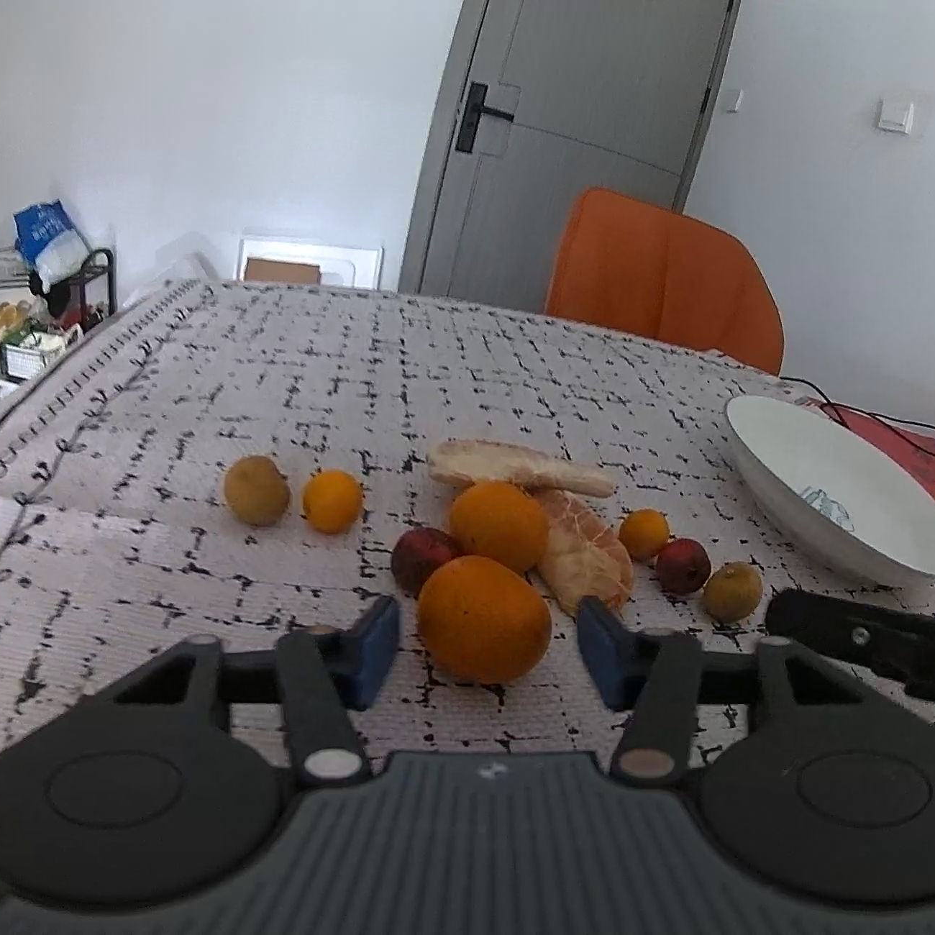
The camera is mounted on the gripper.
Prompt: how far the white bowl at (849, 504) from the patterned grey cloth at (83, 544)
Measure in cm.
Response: 45.6 cm

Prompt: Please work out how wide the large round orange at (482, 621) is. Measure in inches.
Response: 1.7 in

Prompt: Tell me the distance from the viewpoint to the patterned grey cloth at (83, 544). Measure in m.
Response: 0.159 m

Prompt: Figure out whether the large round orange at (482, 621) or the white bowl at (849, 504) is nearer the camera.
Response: the large round orange

